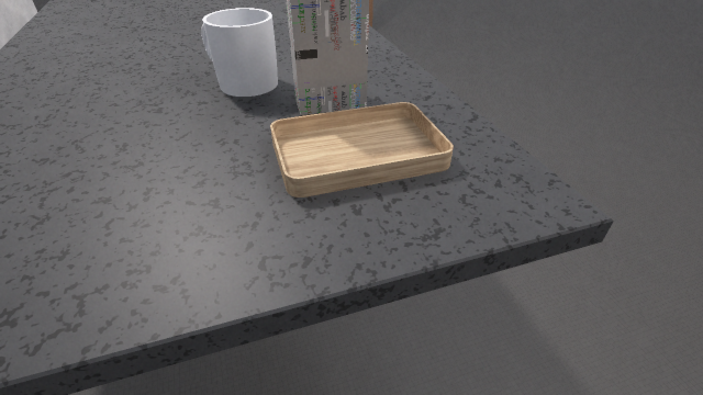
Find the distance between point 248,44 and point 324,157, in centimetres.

19.6

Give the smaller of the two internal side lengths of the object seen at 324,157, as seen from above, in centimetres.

11.3

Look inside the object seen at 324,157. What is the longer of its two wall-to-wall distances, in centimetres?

16.7

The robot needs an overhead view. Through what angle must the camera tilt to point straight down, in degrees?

51

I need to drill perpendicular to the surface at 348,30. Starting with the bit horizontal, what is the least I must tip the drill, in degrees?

0

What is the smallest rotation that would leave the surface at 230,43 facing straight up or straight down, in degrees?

89

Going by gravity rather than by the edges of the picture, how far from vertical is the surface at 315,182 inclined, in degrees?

1

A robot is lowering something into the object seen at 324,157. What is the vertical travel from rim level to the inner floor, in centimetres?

2.0

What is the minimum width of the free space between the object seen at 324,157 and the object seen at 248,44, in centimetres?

11.9

